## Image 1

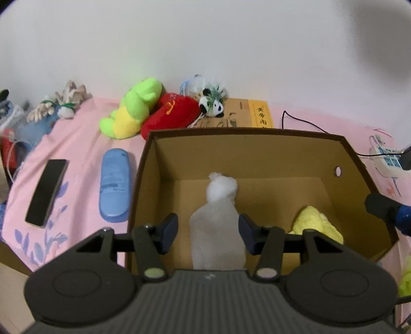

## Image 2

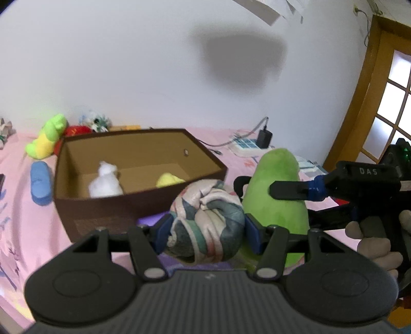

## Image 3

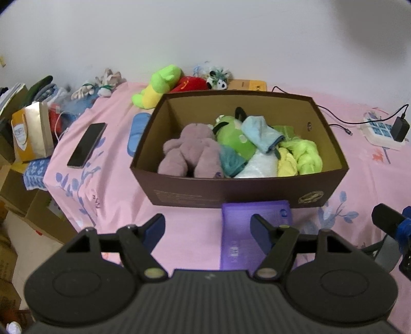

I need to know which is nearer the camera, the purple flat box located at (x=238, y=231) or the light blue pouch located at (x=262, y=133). I'd say the purple flat box.
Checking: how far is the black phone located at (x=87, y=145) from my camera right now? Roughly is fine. 463 mm.
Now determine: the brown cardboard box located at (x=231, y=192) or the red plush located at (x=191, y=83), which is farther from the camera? Probably the red plush.
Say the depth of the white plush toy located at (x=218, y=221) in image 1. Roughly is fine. The white plush toy located at (x=218, y=221) in image 1 sits about 240 mm away.
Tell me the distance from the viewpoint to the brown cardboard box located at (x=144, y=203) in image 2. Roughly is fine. Roughly 279 mm from the viewpoint.
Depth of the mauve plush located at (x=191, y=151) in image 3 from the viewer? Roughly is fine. 283 mm.
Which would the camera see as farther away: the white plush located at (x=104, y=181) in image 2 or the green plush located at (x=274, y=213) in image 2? The white plush, I'd say.
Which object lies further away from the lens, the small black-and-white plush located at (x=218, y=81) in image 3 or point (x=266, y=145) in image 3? the small black-and-white plush located at (x=218, y=81) in image 3
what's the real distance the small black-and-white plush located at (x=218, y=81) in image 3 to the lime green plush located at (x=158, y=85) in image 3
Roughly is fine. 174 mm
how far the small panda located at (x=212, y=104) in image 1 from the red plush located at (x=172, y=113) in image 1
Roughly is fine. ~94 mm
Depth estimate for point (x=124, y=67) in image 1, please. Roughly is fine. It's 427 mm away.
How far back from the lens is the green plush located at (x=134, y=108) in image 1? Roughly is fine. The camera is 344 mm from the green plush located at (x=134, y=108) in image 1.
